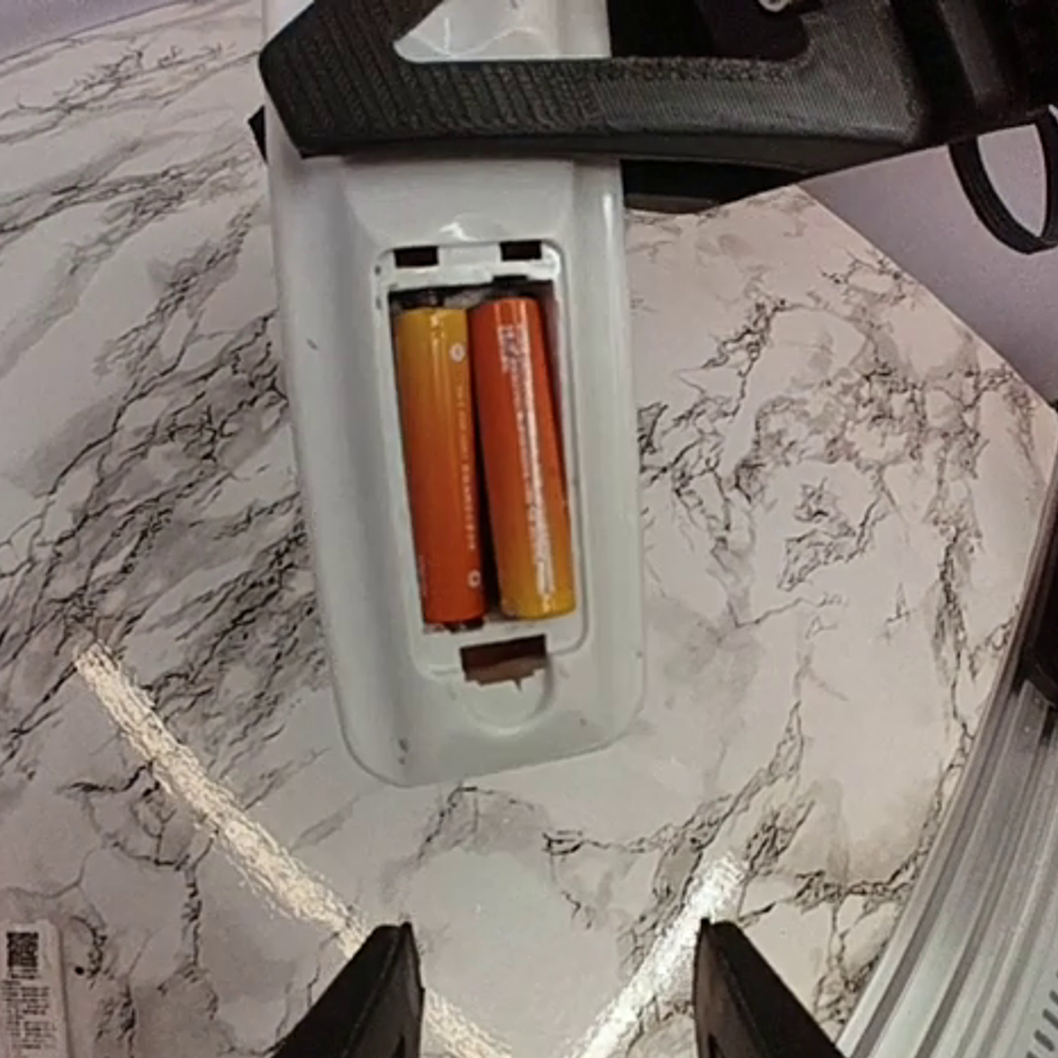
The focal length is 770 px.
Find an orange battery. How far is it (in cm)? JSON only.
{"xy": [522, 460], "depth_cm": 9.9}
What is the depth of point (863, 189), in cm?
51.0
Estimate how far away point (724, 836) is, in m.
0.257
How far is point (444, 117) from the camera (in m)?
0.077
